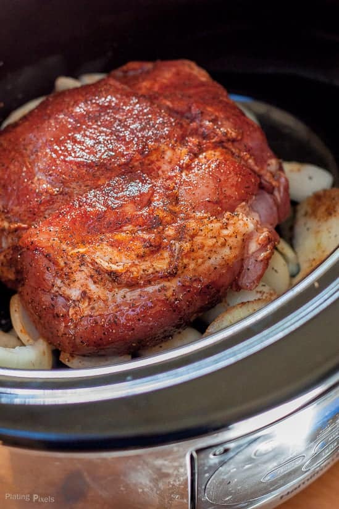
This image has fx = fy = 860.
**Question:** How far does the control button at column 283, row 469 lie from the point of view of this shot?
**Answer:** 43.8 centimetres

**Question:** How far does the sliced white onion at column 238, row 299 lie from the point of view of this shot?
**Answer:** 55.7 centimetres

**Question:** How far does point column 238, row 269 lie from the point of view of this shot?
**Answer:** 52.6 centimetres

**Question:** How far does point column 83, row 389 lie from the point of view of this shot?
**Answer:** 39.4 centimetres

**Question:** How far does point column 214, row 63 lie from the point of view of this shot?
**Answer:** 69.2 centimetres

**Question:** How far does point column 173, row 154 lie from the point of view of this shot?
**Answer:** 53.5 centimetres

